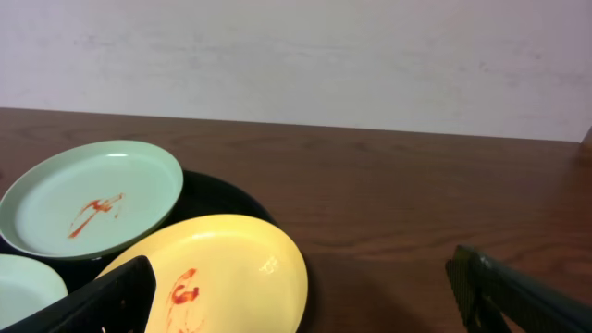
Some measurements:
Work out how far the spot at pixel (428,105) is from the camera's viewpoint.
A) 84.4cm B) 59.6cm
B
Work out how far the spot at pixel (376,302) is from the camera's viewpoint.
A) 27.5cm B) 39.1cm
A
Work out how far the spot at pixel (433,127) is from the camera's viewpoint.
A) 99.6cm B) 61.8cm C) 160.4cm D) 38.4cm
B
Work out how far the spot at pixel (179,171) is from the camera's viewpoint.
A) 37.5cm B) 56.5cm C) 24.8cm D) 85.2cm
A
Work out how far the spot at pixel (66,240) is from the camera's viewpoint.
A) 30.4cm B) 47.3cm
A
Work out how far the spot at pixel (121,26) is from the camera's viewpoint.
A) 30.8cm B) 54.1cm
B
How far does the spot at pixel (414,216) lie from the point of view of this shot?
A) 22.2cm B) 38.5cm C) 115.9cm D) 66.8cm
B
